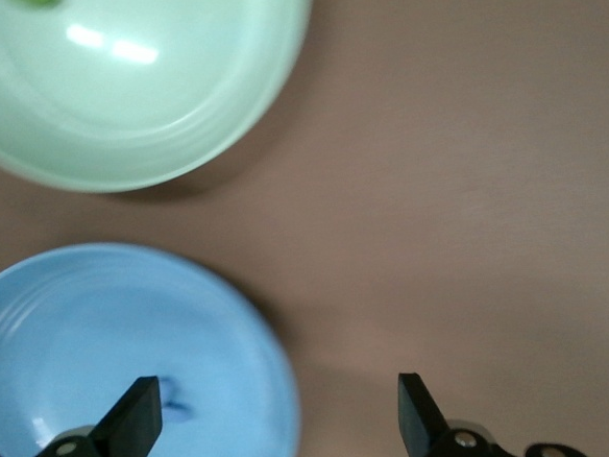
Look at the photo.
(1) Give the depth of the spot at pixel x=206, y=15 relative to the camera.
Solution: It's roughly 21.1 cm from the lens.
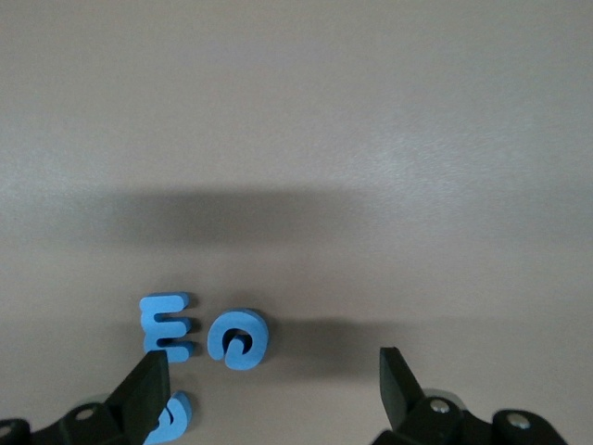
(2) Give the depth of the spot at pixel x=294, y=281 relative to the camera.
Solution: It's roughly 19.2 cm from the lens.
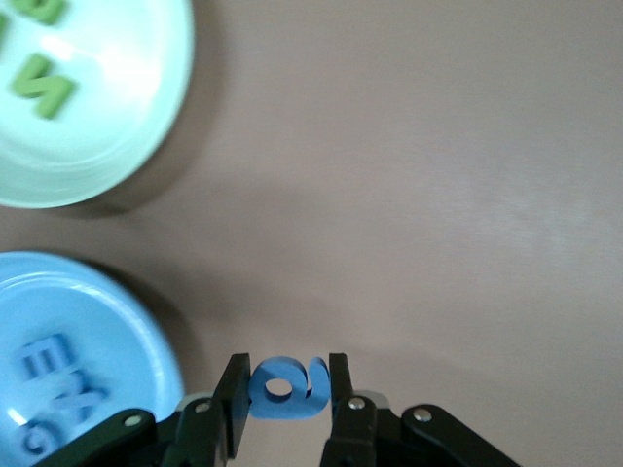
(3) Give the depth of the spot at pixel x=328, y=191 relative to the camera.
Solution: It's roughly 23.8 cm from the lens.
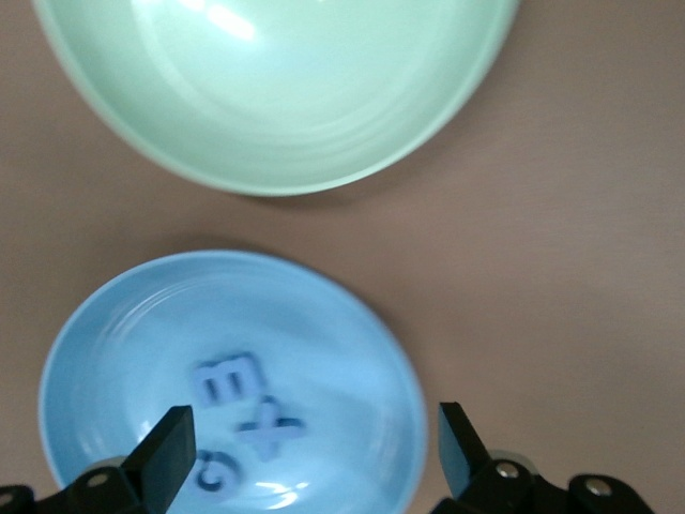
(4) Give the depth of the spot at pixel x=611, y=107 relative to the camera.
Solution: It's roughly 19.5 cm from the lens.
